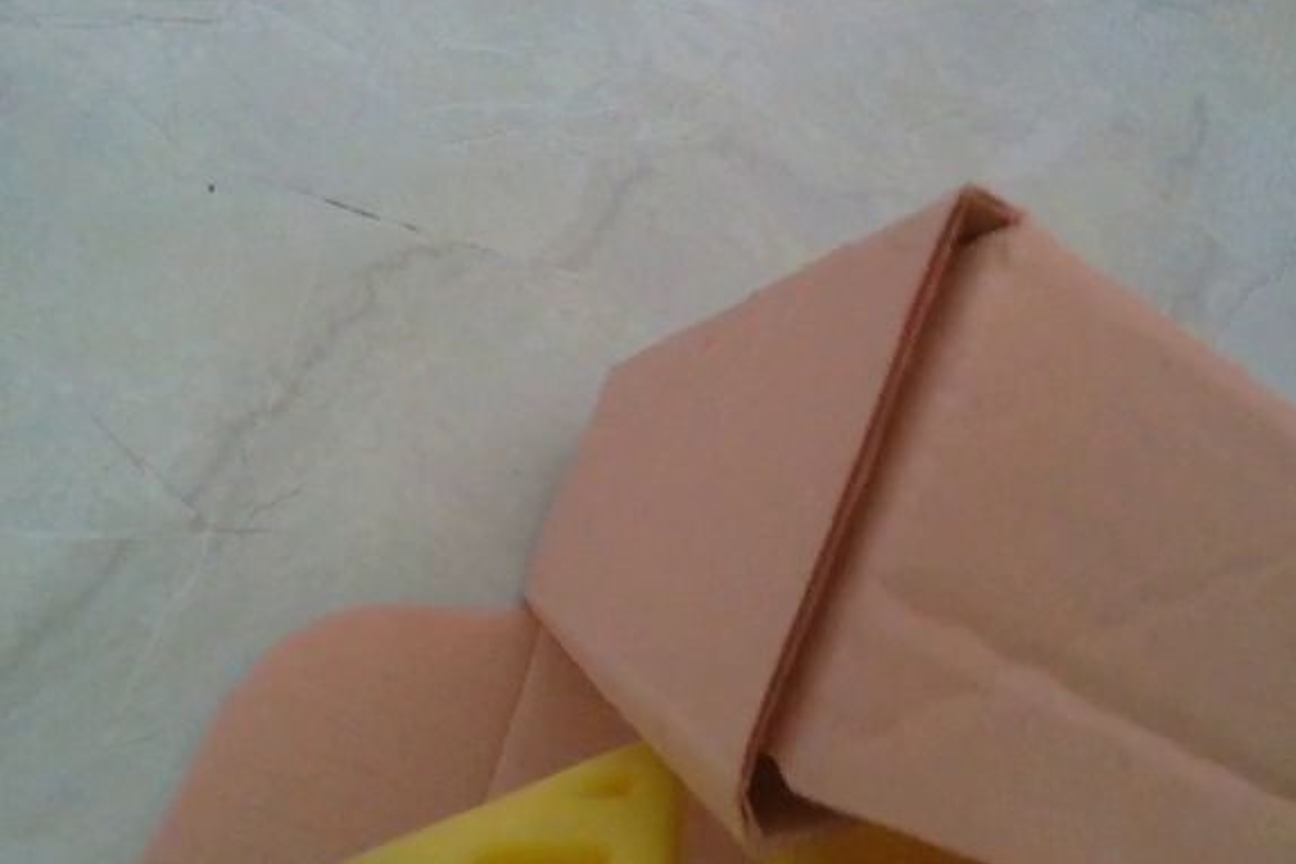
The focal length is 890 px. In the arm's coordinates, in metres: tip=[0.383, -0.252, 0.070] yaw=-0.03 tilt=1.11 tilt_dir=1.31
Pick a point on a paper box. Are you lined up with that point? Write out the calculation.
Paper box: pixel (932, 548)
Spot straight below the gripper: (718, 786)
Gap right in the image ≈ -0.010 m (as if seen from straight overhead; perspective puts the point's pixel right of the landing spot)
Gap up in the image ≈ 0.002 m
Image right, in the arm's axes = (cos(yaw), sin(yaw)) = (cos(-0.03), sin(-0.03)) = (1.000, -0.030)
Image up, in the arm's axes = (-sin(yaw), cos(yaw)) = (0.030, 1.000)
Move = gap right × image right + gap up × image up = -0.010 × (1.000, -0.030) + 0.002 × (0.030, 1.000) = (-0.010, 0.002) m
Target = tip + move = (0.383, -0.252) + (-0.010, 0.002) = (0.373, -0.250) m
Length of the move = √((-0.010)² + 0.002²) = 0.010 m
Lined up (within 0.02 m)? 0.010 < 0.02, so yes
